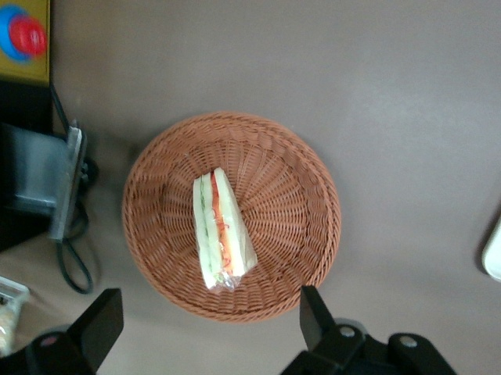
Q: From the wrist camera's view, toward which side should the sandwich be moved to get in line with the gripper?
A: Right.
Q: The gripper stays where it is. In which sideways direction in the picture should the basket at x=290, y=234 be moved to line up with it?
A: Left.
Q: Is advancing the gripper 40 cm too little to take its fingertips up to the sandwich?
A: No.
